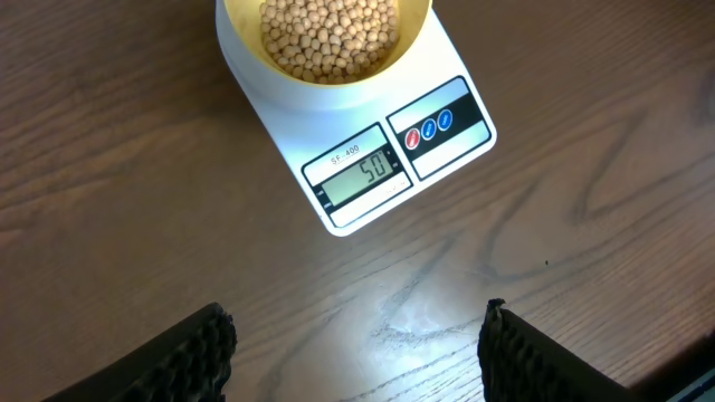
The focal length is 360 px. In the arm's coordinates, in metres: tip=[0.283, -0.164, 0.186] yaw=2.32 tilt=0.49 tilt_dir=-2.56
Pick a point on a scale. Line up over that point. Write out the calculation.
Scale: pixel (400, 128)
Going straight down, the gripper lands at: (338, 250)
Offset right in the picture: about 0.045 m
Offset up in the picture: about 0.092 m
Picture right, in the arm's axes = (cos(yaw), sin(yaw)) = (cos(2.32), sin(2.32)) = (-0.681, 0.732)
Picture up, in the arm's axes = (-sin(yaw), cos(yaw)) = (-0.732, -0.681)
Move = offset right * picture right + offset up * picture up = 0.045 * (-0.681, 0.732) + 0.092 * (-0.732, -0.681) = (-0.098, -0.030) m
New position = tip + move = (0.283, -0.164) + (-0.098, -0.030) = (0.185, -0.194) m
Length of the move = sqrt((-0.098)^2 + (-0.030)^2) = 0.102 m
Lined up before the move (within 0.02 m)? 0.102 >= 0.02, so no
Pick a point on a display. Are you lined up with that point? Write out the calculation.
Display: pixel (371, 169)
Going straight down, the gripper lands at: (338, 250)
Offset right in the picture: about 0.023 m
Offset up in the picture: about 0.063 m
Picture right, in the arm's axes = (cos(yaw), sin(yaw)) = (cos(2.32), sin(2.32)) = (-0.681, 0.732)
Picture up, in the arm's axes = (-sin(yaw), cos(yaw)) = (-0.732, -0.681)
Move = offset right * picture right + offset up * picture up = 0.023 * (-0.681, 0.732) + 0.063 * (-0.732, -0.681) = (-0.062, -0.026) m
New position = tip + move = (0.283, -0.164) + (-0.062, -0.026) = (0.221, -0.190) m
Length of the move = sqrt((-0.062)^2 + (-0.026)^2) = 0.067 m
Lined up (within 0.02 m)? 0.067 >= 0.02, so no
